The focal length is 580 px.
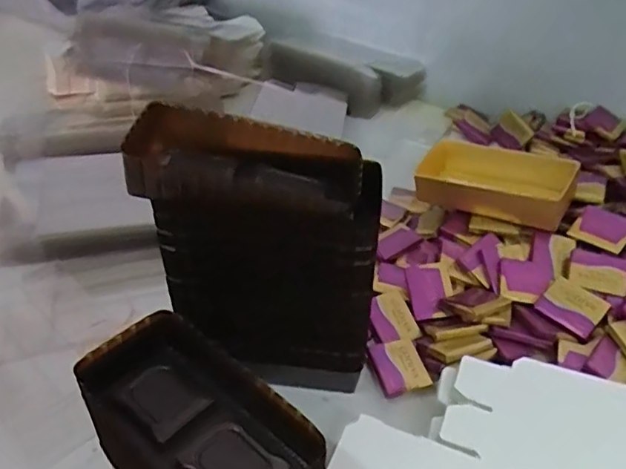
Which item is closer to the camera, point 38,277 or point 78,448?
point 78,448

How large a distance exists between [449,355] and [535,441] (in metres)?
0.078

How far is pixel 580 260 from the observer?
0.423 meters

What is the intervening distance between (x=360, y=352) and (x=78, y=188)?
0.882 feet

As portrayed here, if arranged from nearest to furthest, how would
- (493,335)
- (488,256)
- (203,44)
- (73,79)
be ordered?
1. (493,335)
2. (488,256)
3. (203,44)
4. (73,79)

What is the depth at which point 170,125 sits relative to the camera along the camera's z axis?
11.77 inches

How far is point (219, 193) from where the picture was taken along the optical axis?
273mm

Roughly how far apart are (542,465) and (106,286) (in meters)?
0.317

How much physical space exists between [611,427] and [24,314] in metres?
0.378

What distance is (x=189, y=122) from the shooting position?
0.302m

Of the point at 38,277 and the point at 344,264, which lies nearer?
the point at 344,264

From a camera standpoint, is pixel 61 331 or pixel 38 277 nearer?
pixel 61 331

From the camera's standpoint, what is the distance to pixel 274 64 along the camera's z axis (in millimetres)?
683

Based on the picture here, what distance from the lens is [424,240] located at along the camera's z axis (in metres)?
0.462

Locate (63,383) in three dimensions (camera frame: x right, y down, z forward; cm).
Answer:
(-15.8, 9.4, 36.5)

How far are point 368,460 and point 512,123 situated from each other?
413 millimetres

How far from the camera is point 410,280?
1.377 feet

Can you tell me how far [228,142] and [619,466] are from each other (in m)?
0.262

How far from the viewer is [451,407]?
0.323m

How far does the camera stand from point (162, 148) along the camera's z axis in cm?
30.6

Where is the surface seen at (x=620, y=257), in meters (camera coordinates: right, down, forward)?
(0.224, 0.017, 0.421)

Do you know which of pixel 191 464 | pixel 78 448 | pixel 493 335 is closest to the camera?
pixel 191 464

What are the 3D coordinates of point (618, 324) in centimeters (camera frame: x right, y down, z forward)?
(19.7, 5.8, 37.2)
